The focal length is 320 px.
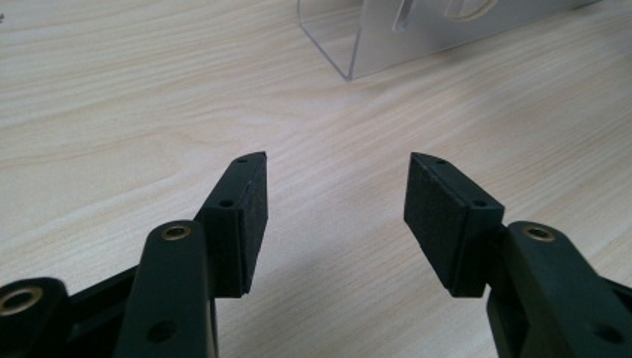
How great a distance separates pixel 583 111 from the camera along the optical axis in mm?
201

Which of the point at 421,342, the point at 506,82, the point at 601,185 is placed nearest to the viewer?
the point at 421,342

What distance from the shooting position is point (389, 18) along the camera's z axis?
16.8 centimetres

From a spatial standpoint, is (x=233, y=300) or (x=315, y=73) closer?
(x=233, y=300)

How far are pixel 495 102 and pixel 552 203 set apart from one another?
2.80 inches

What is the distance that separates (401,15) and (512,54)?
0.11m

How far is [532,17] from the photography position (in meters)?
0.24

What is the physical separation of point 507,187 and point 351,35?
136mm

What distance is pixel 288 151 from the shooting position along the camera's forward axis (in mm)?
162

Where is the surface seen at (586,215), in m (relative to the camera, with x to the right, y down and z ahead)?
(0.135, 0.018, 0.158)

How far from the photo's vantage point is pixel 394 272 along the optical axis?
0.437 feet

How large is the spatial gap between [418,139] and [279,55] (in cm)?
10.0

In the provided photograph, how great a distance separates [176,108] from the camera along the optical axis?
0.17 meters

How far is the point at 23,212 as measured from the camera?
0.432ft

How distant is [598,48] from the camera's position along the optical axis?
0.24 meters

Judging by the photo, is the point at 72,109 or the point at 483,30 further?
the point at 483,30

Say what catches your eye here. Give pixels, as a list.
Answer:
- clear stand (388, 38)

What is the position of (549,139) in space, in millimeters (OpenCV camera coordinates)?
(136, -22, 185)
